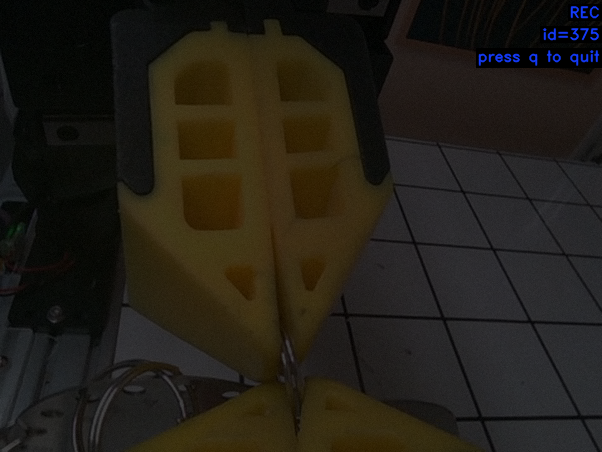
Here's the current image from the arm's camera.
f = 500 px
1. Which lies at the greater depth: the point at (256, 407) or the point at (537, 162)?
Probably the point at (537, 162).
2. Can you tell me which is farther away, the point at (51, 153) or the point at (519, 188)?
My answer is the point at (519, 188).
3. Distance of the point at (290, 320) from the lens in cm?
About 8 cm from the camera.
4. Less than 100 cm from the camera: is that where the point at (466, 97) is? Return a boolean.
True
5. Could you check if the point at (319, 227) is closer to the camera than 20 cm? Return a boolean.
True
